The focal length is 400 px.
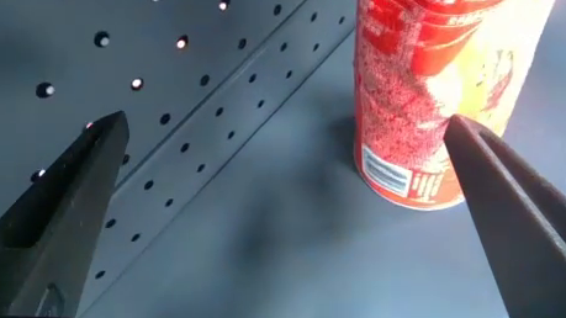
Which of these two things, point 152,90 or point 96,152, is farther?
point 152,90

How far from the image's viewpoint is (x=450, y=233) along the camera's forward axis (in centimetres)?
19.5

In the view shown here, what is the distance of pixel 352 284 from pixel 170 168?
10.0 centimetres

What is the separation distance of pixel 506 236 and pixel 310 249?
110 mm

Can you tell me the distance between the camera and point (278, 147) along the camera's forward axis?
0.226 meters

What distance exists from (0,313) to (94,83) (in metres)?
0.090

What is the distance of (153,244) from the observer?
0.689ft

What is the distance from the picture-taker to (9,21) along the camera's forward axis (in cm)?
10.5

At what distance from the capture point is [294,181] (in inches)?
8.52

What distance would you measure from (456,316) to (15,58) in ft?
0.623

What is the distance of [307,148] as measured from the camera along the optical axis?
8.86 inches

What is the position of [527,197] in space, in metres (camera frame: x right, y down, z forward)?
(0.054, 0.009, 0.094)

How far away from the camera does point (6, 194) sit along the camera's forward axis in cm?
13.2

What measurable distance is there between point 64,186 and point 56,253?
1.8 cm

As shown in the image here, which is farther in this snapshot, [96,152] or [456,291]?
[456,291]

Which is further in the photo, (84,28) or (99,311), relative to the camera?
(99,311)

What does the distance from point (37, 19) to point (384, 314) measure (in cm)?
17.2

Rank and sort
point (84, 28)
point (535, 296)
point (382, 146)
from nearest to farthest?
point (535, 296)
point (84, 28)
point (382, 146)

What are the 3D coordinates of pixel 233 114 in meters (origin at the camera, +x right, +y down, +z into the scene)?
(-0.025, -0.023, 0.208)

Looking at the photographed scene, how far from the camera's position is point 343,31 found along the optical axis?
0.252m

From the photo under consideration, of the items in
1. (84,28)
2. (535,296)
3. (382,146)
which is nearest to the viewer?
(535,296)

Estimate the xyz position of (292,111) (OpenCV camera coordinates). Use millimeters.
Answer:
(6, -28, 236)

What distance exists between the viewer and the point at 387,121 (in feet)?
0.540
